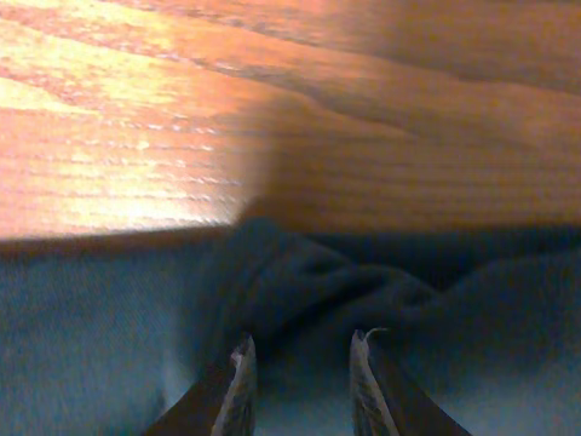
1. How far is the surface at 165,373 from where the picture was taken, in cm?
The surface at 165,373 lies at roughly 13.5 centimetres from the camera.
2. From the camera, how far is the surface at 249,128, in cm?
The surface at 249,128 appears at a camera distance of 13.0 centimetres.
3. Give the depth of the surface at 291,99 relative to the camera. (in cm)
Measured from the camera, the surface at 291,99 is 12.9 centimetres away.
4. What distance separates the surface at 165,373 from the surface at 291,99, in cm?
The surface at 165,373 and the surface at 291,99 are 10.2 centimetres apart.
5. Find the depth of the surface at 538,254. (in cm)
The photo places the surface at 538,254 at a depth of 13.3 centimetres.
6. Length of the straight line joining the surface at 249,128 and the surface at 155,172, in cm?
A string stretched from the surface at 249,128 to the surface at 155,172 would measure 3.4 centimetres.
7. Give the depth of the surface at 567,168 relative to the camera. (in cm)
The range from the camera to the surface at 567,168 is 13.2 centimetres.
